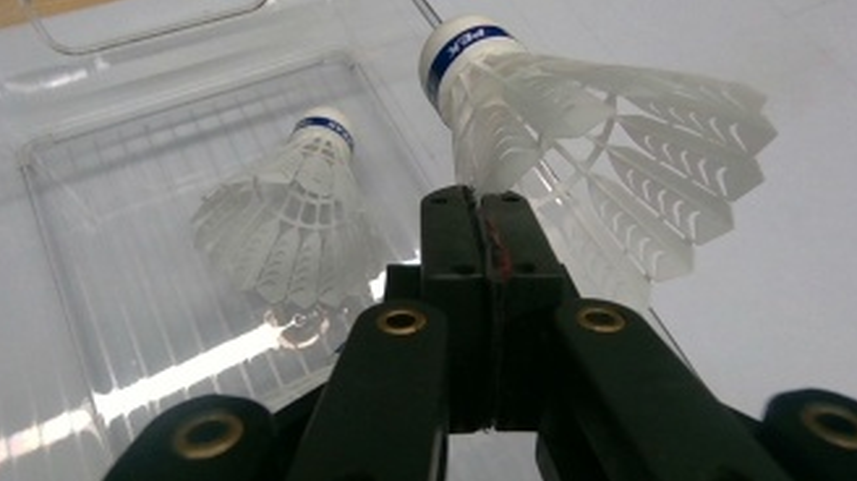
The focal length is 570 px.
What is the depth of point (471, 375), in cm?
8.8
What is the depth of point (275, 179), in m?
0.216
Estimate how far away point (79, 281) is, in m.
0.215
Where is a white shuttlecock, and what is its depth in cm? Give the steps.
Position in the image: (283, 226)
Endpoints: (256, 165), (363, 293)
Size in pixels = √((363 - 256)² + (293 - 165)²) = 167 px
Physical size ≈ 6.5 cm
Distance = focal length · physical size / size in pixels = 570 · 6.5 / 167 = 22.2 cm
